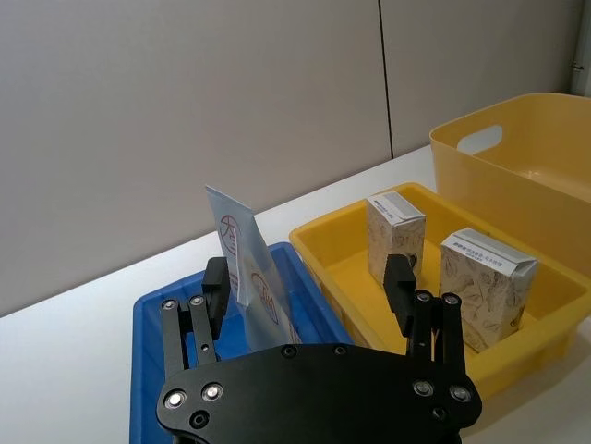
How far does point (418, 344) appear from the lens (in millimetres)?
139

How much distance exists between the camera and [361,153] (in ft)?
2.183

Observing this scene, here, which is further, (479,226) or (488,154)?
(488,154)

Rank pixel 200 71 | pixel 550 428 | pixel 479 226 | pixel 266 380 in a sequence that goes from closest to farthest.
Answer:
1. pixel 266 380
2. pixel 550 428
3. pixel 479 226
4. pixel 200 71

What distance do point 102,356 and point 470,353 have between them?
0.396 m

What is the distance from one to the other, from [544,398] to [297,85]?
483mm

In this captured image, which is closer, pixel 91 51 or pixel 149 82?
pixel 91 51

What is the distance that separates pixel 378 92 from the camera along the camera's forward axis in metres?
0.620

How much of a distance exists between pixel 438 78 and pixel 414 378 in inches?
26.19

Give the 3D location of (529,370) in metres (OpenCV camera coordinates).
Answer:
(0.194, 0.122, 0.297)

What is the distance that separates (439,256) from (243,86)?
1.162 feet

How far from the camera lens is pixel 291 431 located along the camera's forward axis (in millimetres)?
99

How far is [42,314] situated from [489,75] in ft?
2.838

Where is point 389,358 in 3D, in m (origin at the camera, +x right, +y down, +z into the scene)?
(0.031, 0.045, 0.119)

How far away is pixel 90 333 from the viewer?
0.455m

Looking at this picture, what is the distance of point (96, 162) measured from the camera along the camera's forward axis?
1.594ft

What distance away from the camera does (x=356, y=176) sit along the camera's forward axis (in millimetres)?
658

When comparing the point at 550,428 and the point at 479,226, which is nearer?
the point at 550,428

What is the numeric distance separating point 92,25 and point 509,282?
1.645 feet

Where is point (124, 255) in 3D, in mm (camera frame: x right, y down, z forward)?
(-266, 51, 565)

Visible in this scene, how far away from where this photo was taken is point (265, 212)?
2.002ft

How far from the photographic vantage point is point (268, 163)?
0.598 meters

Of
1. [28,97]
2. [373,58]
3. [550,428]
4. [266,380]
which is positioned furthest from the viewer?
[373,58]
